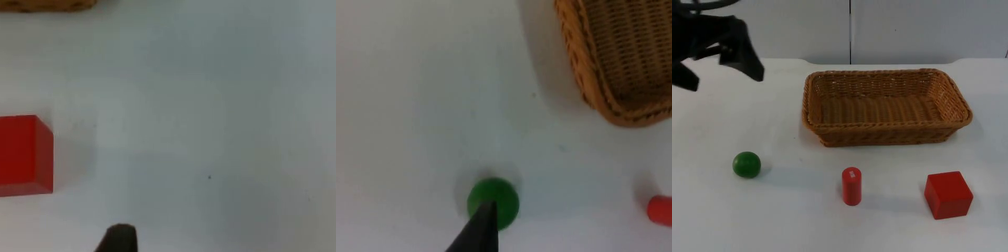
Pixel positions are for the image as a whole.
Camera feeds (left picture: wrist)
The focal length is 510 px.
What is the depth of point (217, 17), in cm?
43.5
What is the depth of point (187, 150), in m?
0.399
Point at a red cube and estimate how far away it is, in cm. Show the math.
Pixel: (7, 155)
Endpoints: (7, 116), (7, 196)
Size in the image = 196 - 116 = 80 px
Physical size: about 6.0 cm
Depth = focal length * physical size / size in the image = 510 * 6.0 / 80 = 38.2 cm
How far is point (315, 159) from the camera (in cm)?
39.2
